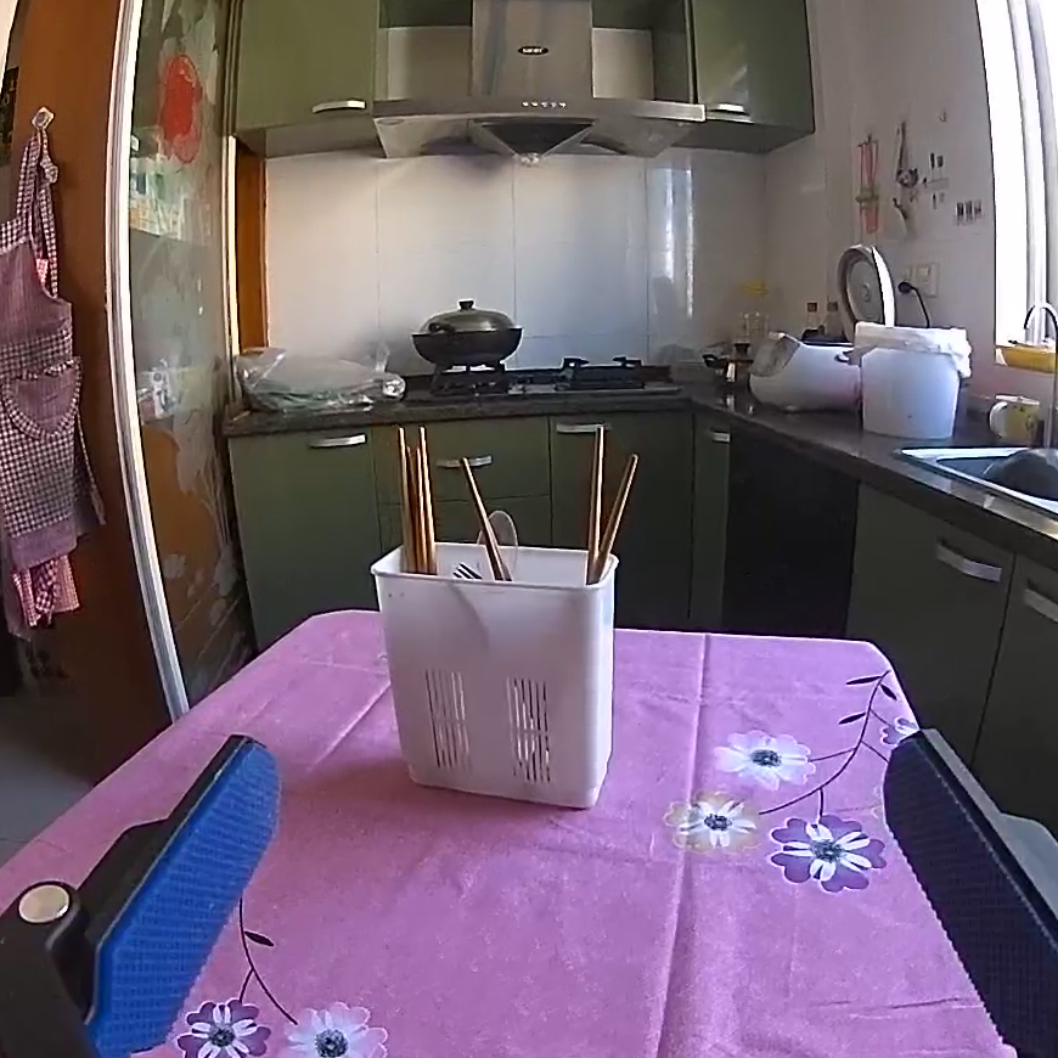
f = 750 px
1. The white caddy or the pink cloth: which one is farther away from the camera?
The white caddy.
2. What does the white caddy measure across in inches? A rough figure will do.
Around 6 in.
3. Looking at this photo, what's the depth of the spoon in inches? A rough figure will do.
Around 19 in.
